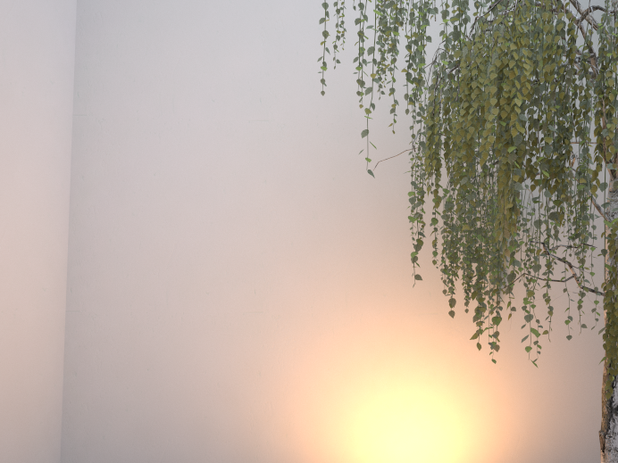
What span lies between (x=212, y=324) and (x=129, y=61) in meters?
1.25

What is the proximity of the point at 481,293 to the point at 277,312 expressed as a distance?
3.54 feet

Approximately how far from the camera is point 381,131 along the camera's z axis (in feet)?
11.9

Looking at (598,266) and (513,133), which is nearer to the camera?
(513,133)

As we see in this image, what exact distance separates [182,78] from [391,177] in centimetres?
104

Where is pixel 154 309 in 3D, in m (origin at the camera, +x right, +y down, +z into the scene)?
(-0.66, 0.36, 3.68)

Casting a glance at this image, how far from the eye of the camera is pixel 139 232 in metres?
3.74

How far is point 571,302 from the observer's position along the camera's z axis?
3.35 m

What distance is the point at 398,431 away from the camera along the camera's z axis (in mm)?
3408

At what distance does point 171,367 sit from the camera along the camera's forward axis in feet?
11.9

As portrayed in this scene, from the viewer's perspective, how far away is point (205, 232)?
3.69 meters

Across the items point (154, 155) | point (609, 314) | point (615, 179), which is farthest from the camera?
point (154, 155)

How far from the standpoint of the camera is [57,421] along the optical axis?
3.65m

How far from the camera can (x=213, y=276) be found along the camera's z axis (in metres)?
3.66

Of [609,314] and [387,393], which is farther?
[387,393]

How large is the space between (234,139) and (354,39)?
2.33 feet

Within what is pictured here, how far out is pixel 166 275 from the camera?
3.69 metres

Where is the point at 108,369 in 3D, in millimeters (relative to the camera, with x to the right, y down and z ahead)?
(-854, 628, 3678)

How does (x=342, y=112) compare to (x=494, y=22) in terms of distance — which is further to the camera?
(x=342, y=112)

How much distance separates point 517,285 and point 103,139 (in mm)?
1983

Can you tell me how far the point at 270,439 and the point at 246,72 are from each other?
168 centimetres

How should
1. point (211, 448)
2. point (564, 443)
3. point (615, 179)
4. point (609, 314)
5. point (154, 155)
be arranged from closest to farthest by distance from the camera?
point (609, 314) → point (615, 179) → point (564, 443) → point (211, 448) → point (154, 155)

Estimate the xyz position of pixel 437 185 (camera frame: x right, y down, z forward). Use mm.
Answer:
(408, -158, 2507)
